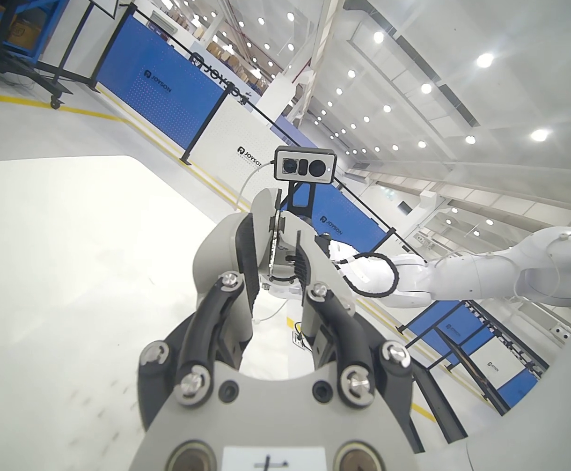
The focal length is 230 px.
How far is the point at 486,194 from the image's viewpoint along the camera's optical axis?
429.7cm

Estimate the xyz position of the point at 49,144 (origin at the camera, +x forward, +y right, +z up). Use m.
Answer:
(1.373, -1.610, 0.623)

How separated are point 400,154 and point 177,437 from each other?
686.7 centimetres

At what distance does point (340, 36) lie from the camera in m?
3.81

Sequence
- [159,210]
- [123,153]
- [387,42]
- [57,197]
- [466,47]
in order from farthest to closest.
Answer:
[387,42], [466,47], [123,153], [159,210], [57,197]

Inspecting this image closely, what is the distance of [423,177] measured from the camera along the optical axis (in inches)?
214.66

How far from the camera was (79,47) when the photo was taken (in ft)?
6.92

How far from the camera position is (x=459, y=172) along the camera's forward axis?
464.7 centimetres

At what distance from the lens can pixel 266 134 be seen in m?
2.80

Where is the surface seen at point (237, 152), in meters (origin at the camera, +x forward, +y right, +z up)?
(2.880, -0.622, 1.072)

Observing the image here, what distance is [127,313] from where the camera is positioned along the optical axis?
0.28 meters

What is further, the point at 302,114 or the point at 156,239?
the point at 302,114

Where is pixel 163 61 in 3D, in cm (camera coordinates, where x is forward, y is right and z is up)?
(249.5, -144.7, 206.4)

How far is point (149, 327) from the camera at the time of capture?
28.9 centimetres

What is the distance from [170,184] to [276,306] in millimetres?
2068

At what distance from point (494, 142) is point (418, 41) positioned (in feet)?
6.52

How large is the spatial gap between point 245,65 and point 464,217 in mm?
6649

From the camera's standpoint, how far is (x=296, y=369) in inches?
57.98

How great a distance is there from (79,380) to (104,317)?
7.7cm

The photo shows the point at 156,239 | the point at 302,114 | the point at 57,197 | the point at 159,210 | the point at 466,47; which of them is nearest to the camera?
the point at 57,197

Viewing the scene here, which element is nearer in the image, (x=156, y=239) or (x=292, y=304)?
(x=156, y=239)

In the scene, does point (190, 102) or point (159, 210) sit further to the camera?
point (190, 102)

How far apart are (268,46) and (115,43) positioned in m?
4.20
